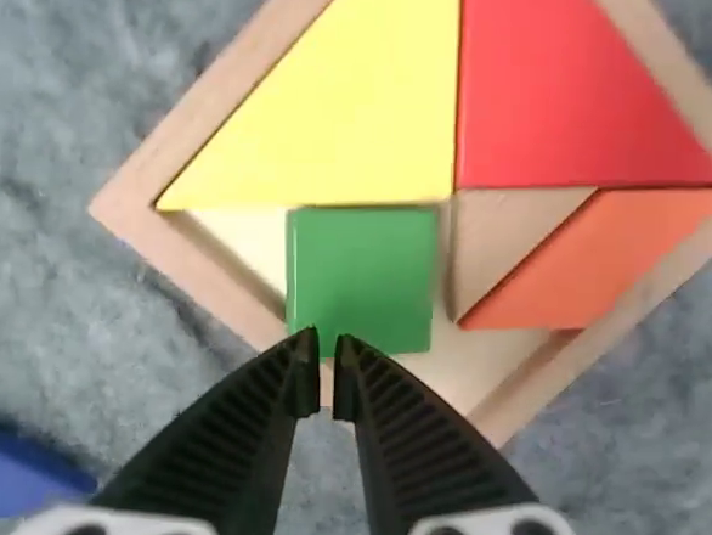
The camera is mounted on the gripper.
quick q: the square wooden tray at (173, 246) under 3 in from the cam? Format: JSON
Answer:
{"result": false}
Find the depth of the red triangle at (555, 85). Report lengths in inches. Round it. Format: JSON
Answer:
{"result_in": 5}
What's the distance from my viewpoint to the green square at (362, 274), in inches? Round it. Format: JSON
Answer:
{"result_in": 5}
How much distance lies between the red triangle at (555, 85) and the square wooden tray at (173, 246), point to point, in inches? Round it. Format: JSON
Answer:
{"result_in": 4}
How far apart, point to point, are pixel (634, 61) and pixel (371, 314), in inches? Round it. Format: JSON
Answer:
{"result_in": 3}
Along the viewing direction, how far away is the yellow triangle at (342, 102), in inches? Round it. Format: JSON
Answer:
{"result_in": 5}
